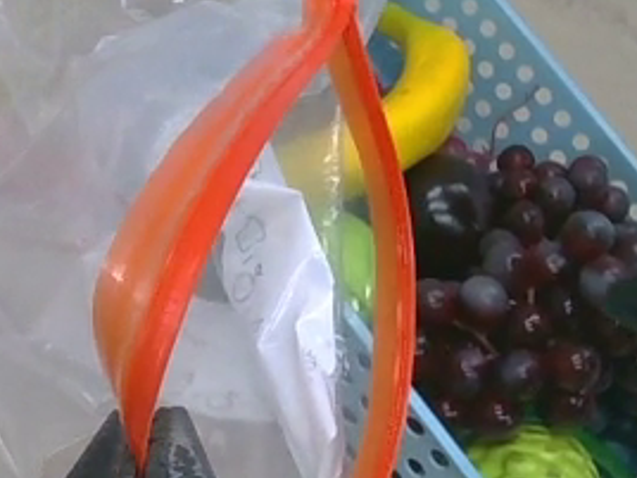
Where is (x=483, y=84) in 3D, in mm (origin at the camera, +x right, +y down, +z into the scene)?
(85, -81, 504)

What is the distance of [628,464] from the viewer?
1.526 ft

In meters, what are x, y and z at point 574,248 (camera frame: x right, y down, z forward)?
(0.108, 0.004, 0.412)

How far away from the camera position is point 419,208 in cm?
43.3

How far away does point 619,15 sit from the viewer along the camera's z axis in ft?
2.327

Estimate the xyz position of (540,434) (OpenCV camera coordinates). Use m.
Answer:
(0.088, 0.078, 0.380)

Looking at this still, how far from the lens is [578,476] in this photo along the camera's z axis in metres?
0.370

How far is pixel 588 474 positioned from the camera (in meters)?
0.374

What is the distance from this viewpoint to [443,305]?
1.231 ft

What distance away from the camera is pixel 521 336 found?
375mm

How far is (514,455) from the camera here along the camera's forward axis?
0.373 metres

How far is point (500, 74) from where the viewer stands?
1.630 feet
